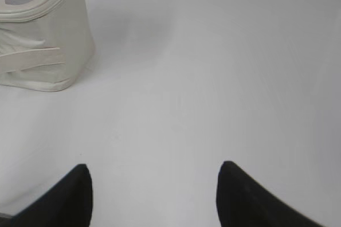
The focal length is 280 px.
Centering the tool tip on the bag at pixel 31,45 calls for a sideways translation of 155 millimetres left.
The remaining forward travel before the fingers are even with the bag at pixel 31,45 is 280 millimetres.
